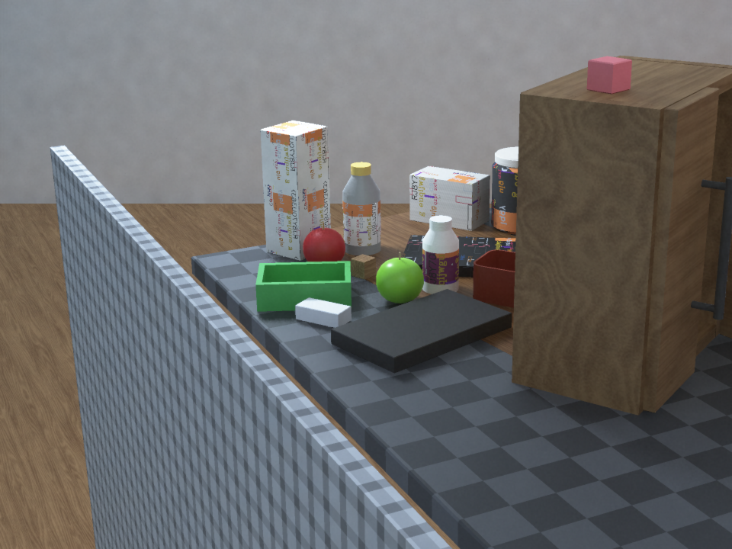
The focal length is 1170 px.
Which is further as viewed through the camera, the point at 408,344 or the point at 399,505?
the point at 408,344

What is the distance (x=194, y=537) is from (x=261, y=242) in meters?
3.602

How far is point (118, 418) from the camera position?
149.8 centimetres

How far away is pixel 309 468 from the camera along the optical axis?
844 millimetres

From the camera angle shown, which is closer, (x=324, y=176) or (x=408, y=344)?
(x=408, y=344)

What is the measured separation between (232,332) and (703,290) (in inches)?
26.92

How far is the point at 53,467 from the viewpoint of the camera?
3082 millimetres

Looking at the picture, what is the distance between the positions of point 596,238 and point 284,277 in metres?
0.534

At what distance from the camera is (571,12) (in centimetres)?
492.5

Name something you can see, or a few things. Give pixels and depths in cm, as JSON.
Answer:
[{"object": "tray", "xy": [303, 285], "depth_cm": 154.4}, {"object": "bottle", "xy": [441, 256], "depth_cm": 158.0}]

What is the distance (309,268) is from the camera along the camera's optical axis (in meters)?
1.616

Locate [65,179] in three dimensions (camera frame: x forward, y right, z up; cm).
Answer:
(156.8, -40.3, 12.7)

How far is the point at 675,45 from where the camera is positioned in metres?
4.947

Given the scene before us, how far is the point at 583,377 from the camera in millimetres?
1282

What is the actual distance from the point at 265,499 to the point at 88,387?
0.784 meters

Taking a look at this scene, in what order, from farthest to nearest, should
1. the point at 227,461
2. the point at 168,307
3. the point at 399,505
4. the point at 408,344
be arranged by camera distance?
the point at 408,344 → the point at 168,307 → the point at 227,461 → the point at 399,505

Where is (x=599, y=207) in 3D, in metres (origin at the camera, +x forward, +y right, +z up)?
(1.210, 0.242, 0.069)

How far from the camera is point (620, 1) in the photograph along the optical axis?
489.8 cm
